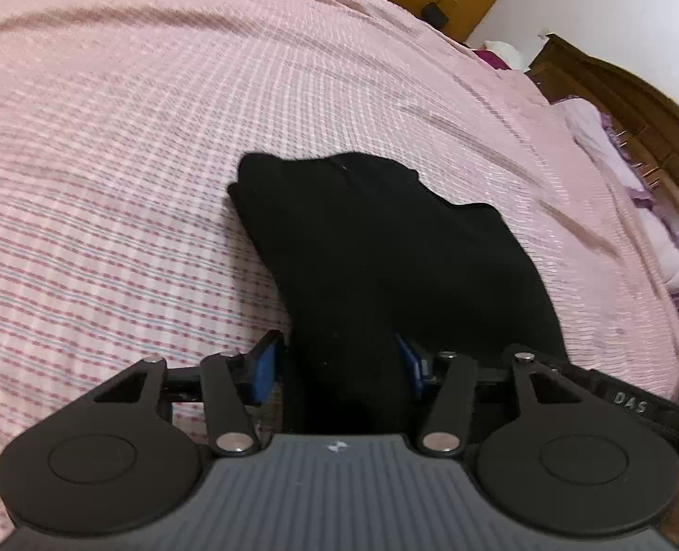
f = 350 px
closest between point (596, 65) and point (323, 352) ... Point (323, 352)
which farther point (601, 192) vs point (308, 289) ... Point (601, 192)
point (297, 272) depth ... 15.5 cm
